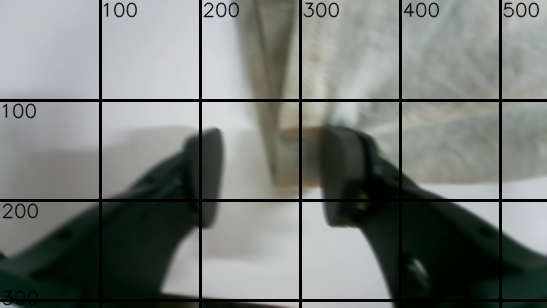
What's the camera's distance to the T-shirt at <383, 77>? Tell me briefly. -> The camera is 11.0 cm from the T-shirt at <383, 77>.
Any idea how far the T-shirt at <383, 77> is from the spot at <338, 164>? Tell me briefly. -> My estimate is 5.4 cm.
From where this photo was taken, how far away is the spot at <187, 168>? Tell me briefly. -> Approximately 8.2 cm.
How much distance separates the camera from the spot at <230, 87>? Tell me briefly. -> It's about 12.8 cm away.
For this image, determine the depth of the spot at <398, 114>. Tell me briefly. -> 11.4 cm or so.
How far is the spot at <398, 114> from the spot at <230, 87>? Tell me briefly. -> Straight line: 8.8 cm.
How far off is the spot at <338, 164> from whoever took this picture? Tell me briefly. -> I'd say 8.7 cm.
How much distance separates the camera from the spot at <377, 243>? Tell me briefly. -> It's 8.3 cm away.
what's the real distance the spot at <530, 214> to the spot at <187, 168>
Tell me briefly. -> I get 15.6 cm.
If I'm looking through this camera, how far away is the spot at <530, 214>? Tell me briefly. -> Around 10.8 cm.
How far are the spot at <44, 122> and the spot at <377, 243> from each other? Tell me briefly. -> My estimate is 23.5 cm.
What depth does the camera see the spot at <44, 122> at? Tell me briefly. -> The spot at <44, 122> sits about 17.0 cm away.
